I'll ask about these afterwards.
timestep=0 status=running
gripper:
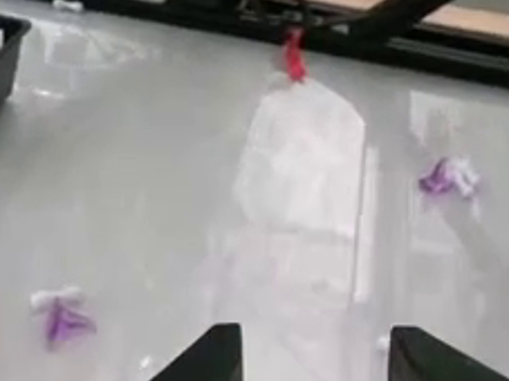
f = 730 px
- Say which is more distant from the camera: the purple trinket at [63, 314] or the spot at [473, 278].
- the spot at [473, 278]
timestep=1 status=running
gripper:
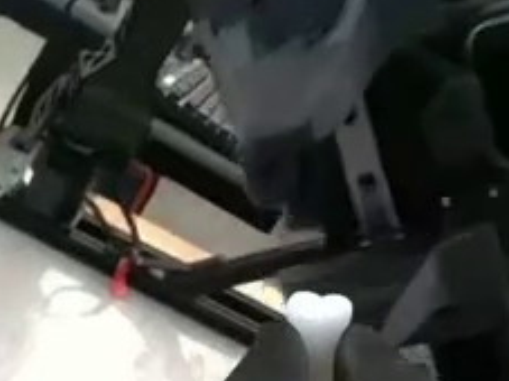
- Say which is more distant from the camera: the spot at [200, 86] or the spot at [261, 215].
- the spot at [200, 86]
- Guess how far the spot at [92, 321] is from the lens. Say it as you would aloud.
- fifty-six centimetres
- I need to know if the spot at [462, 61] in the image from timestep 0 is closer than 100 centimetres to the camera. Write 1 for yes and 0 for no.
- 1
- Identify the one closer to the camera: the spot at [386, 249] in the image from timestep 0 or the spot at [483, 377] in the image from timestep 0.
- the spot at [483, 377] in the image from timestep 0
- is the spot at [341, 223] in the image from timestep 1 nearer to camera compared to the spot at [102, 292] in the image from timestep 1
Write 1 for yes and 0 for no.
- 1
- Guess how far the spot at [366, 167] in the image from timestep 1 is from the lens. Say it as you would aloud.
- twenty centimetres
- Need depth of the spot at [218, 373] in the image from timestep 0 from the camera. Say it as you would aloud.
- nine centimetres
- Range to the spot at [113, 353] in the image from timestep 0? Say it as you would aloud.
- thirty-four centimetres
